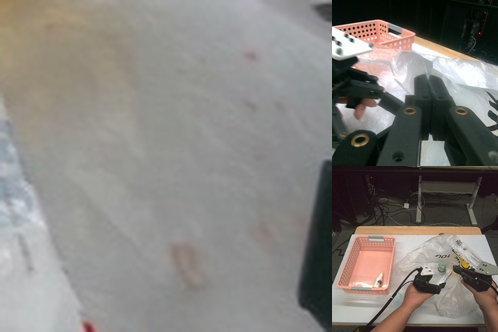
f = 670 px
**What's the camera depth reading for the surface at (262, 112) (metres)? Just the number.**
0.233

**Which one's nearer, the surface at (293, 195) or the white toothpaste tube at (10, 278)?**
white toothpaste tube at (10, 278)

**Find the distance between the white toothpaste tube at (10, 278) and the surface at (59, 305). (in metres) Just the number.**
0.012

